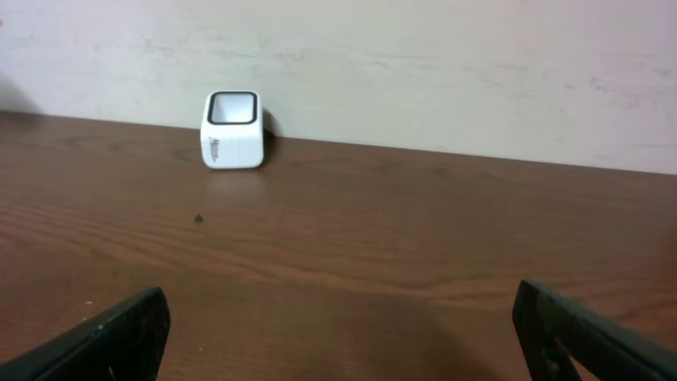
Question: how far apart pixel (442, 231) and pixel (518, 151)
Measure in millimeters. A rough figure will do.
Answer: 254 mm.

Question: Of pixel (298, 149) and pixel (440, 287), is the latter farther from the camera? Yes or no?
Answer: No.

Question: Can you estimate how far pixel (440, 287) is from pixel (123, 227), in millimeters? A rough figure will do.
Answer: 349 mm.

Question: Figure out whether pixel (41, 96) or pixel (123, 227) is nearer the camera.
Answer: Pixel (123, 227).

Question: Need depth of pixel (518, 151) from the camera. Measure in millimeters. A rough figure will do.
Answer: 557 mm.

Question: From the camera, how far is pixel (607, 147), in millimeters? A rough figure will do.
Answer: 530 mm.

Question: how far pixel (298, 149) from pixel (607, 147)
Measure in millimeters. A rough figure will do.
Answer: 489 mm.

